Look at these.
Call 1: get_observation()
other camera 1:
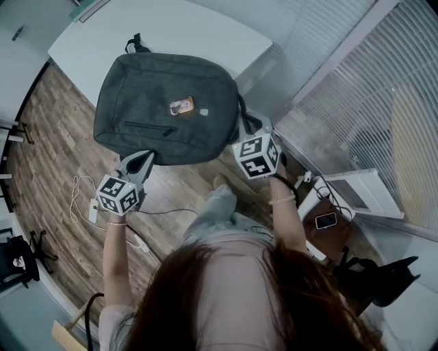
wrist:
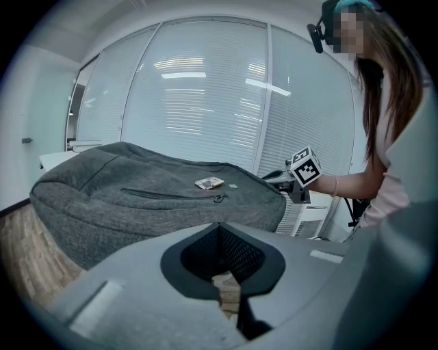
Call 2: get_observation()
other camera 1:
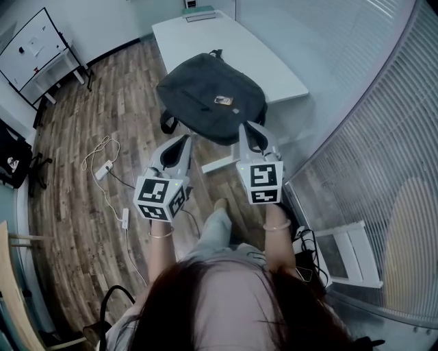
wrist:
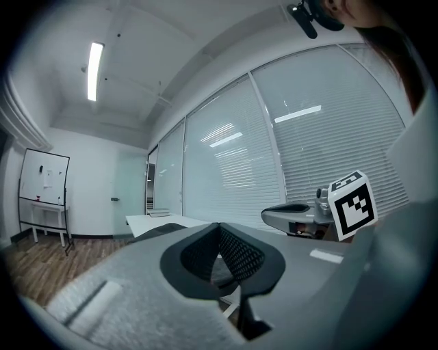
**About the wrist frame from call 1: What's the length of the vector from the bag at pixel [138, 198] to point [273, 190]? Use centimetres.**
27.0 centimeters

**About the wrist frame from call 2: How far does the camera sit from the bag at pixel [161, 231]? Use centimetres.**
43.1 centimeters

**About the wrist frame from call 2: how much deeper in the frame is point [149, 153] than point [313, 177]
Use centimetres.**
225.5 centimeters

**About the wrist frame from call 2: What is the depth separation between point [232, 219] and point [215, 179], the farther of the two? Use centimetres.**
16.4 centimeters

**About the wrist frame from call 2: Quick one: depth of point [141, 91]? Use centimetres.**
179.6 centimeters

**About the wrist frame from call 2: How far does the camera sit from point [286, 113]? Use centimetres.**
61.5 centimeters

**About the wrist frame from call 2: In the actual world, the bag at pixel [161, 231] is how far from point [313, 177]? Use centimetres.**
88.6 centimeters

